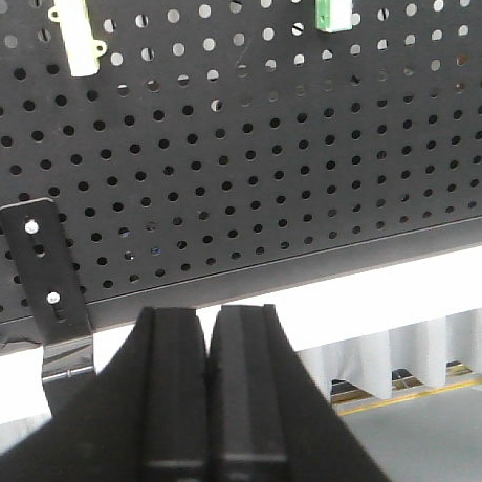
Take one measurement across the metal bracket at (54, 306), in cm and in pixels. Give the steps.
True size ~ 10.4 cm
Edge pixels: (27, 202), (74, 382)
Size in the image = sqrt((74 - 27)**2 + (382 - 202)**2) = 186 px
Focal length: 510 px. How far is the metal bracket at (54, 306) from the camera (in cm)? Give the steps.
Distance from the camera = focal length * true size / size in the image = 510 * 10.4 / 186 = 28.5 cm
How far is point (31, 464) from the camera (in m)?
0.06
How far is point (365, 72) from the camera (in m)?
0.29
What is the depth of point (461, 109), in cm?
31.3
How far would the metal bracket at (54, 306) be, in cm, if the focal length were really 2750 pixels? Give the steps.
Distance from the camera = focal length * true size / size in the image = 2750 * 10.4 / 186 = 153.8 cm
